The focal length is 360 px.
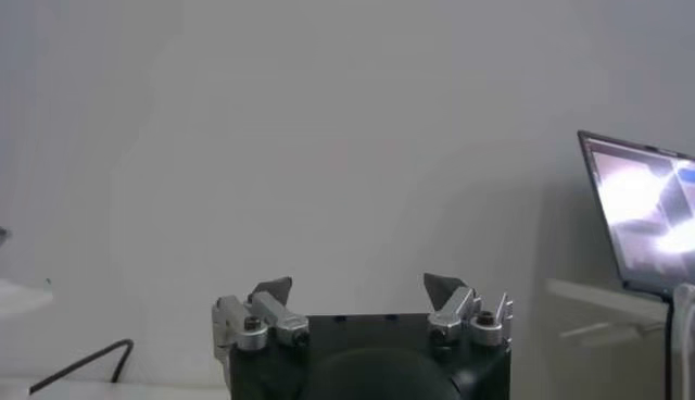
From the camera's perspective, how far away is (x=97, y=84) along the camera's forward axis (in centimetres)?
49.9

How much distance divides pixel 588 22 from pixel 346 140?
528 millimetres

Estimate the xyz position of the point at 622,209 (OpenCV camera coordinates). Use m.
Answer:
(0.417, 0.008, 0.549)

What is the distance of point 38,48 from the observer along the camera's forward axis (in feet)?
1.578

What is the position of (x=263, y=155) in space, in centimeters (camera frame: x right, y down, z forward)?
(-13.6, -7.4, 55.4)

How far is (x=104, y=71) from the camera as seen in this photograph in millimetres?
499

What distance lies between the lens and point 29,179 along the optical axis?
1.607ft

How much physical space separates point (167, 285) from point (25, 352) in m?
0.204

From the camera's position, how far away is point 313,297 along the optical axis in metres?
0.566

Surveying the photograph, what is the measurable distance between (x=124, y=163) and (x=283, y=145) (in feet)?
0.750

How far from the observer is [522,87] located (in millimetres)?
646

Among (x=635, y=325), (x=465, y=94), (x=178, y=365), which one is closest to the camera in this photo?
(x=635, y=325)

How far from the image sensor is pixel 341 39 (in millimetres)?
573

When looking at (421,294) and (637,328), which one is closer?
(637,328)

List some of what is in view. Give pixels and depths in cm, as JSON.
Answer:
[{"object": "laptop", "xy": [640, 219], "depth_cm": 55.1}]

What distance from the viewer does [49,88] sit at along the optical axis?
0.487 meters

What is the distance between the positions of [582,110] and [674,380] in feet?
1.603

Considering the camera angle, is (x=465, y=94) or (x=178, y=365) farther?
(x=465, y=94)
